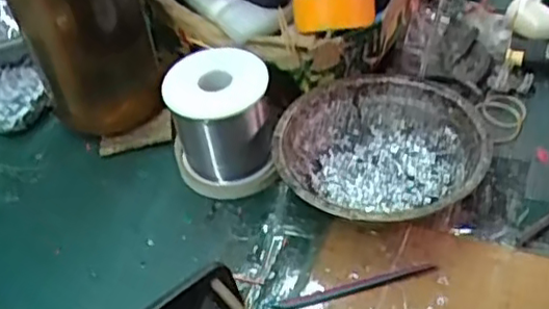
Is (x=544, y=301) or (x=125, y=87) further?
(x=125, y=87)

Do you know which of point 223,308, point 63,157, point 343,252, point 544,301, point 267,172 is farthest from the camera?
point 63,157

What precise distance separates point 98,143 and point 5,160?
6.7cm

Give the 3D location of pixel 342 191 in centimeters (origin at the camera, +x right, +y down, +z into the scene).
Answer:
(4.3, 2.4, 42.6)

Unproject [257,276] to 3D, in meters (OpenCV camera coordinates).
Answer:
(-0.010, 0.072, 0.399)

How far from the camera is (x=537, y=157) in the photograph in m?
0.437

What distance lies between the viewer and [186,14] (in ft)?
1.586

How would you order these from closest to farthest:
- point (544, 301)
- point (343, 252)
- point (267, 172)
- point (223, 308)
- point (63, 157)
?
1. point (223, 308)
2. point (544, 301)
3. point (343, 252)
4. point (267, 172)
5. point (63, 157)

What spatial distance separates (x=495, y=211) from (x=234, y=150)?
0.169 metres

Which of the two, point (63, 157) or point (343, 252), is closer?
point (343, 252)

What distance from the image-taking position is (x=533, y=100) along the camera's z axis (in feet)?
1.559

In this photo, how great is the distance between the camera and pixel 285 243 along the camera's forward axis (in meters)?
0.414

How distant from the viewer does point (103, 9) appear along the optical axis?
44.9 centimetres

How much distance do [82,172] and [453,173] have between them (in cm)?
25.4

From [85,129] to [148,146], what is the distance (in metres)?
0.049

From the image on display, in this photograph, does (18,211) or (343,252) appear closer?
(343,252)

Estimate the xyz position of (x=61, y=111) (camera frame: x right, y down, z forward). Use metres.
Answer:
(-0.152, -0.030, 0.490)

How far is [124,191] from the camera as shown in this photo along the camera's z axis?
1.510 feet

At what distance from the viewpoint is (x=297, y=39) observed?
0.436 metres

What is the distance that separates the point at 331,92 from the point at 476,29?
147mm

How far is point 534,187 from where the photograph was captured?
1.389ft

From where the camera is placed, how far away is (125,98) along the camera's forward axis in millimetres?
487

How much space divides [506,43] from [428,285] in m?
0.219
